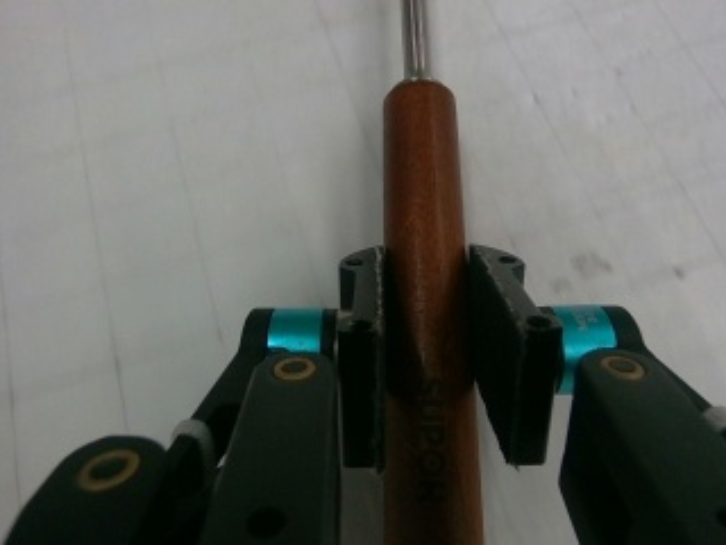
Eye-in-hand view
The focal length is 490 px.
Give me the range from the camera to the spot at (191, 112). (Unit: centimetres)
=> 13.3 cm
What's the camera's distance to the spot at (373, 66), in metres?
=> 0.136 m
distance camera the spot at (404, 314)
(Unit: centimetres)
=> 8.8 cm
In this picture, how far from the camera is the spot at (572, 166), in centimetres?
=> 12.4 cm
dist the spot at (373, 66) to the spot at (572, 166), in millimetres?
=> 60 mm
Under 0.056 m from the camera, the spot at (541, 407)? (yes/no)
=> no
